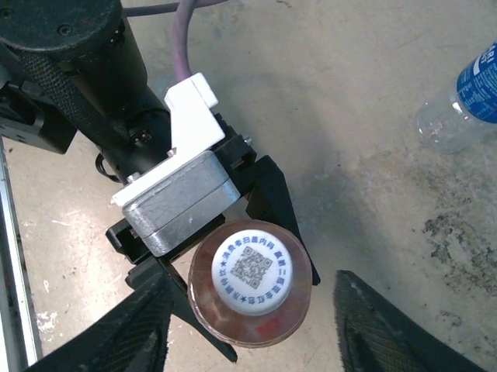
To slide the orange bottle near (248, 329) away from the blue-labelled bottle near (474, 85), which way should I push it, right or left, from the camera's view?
left

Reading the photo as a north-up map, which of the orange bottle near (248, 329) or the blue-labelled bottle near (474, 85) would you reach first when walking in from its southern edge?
the orange bottle

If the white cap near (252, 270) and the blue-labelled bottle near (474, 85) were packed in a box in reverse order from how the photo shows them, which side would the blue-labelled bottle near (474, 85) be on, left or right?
left

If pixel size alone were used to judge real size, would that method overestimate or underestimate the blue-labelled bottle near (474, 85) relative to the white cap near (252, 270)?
underestimate

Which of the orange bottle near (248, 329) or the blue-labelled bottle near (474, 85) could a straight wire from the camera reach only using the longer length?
the blue-labelled bottle

